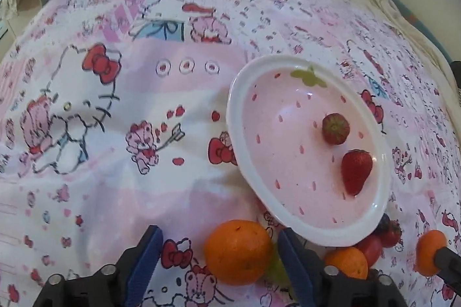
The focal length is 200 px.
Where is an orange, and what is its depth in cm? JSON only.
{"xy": [238, 251], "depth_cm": 10.6}
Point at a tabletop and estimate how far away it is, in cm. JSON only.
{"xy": [87, 180], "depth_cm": 11.5}
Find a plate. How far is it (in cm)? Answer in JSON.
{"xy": [284, 216], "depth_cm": 13.0}
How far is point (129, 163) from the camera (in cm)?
13.1
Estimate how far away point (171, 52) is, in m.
0.159
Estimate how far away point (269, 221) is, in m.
0.145
